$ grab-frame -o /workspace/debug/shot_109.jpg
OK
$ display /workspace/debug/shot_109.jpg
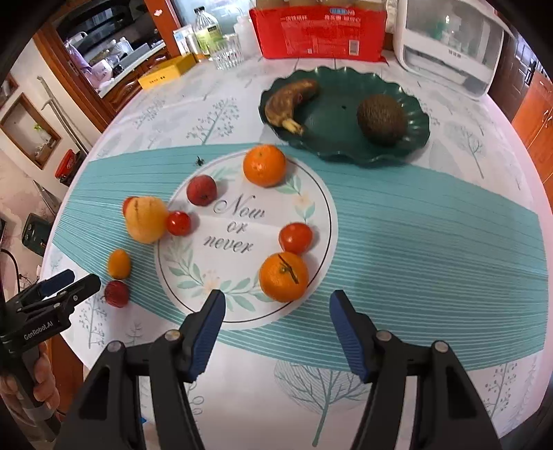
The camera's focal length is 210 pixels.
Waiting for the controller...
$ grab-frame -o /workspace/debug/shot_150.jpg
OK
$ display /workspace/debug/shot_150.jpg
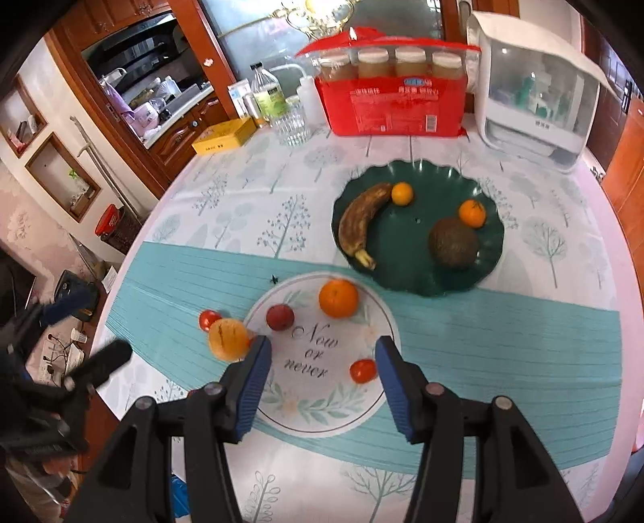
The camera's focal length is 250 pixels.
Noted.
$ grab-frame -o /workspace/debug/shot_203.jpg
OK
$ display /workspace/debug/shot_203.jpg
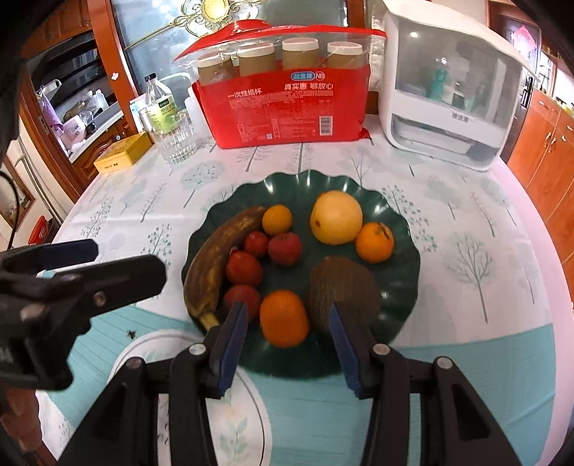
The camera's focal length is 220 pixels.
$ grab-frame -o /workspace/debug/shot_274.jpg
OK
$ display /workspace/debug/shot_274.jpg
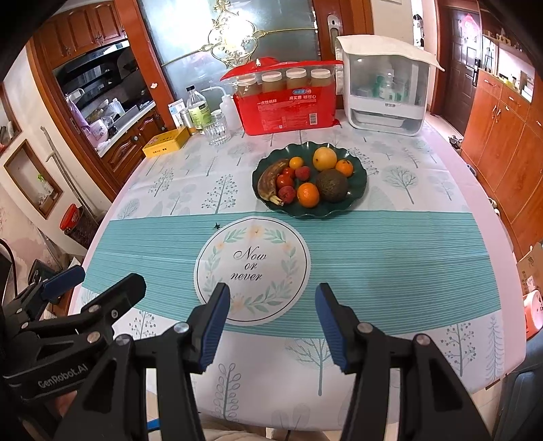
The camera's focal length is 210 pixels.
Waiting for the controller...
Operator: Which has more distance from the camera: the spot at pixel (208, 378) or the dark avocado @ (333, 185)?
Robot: the dark avocado @ (333, 185)
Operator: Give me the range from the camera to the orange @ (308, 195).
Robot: 35.7cm
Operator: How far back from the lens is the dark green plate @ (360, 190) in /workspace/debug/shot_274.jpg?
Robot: 36.5cm
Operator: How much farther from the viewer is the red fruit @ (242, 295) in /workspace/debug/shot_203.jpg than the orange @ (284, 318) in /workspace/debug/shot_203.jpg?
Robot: 2.4cm
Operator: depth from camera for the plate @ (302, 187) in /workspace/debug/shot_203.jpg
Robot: 27.9cm
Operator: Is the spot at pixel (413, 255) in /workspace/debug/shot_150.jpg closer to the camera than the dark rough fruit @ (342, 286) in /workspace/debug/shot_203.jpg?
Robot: no
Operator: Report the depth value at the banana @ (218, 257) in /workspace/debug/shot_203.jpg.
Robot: 20.2cm
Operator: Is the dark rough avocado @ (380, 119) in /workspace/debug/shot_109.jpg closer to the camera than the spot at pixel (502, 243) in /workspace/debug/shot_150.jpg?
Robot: yes
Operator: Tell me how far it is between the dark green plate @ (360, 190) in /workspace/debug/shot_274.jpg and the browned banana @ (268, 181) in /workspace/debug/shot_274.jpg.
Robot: 17.7cm
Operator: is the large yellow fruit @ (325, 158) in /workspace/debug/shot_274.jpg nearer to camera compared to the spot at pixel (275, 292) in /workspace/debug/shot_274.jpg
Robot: no
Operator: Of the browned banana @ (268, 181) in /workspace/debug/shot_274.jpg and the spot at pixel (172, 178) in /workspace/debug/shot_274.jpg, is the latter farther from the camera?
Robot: yes
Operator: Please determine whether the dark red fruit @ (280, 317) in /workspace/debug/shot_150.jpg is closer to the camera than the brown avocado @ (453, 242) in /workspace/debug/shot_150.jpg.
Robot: no
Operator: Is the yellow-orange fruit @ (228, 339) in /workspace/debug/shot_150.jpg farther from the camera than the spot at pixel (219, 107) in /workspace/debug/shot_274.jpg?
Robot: no
